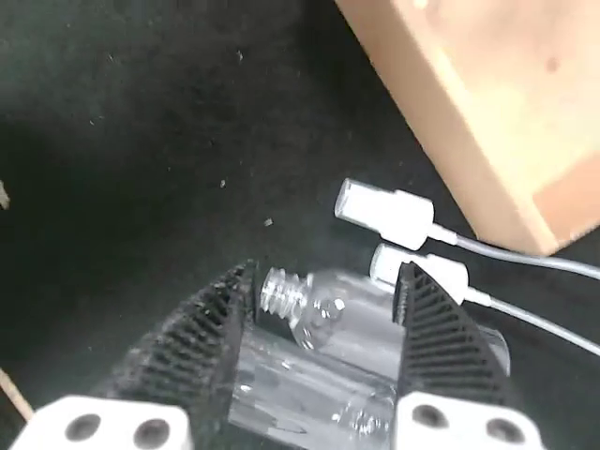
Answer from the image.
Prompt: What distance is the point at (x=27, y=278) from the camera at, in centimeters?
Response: Looks like 19.5 centimeters.

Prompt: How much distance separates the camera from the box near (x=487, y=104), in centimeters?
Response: It's roughly 20.2 centimeters from the lens.

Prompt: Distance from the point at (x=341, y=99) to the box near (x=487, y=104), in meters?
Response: That's roughly 0.069 meters.

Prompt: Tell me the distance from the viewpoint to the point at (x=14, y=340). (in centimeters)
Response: 19.7 centimeters or so.

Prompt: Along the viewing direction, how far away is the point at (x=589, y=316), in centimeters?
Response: 22.6 centimeters or so.

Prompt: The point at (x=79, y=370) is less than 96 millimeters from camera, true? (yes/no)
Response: no

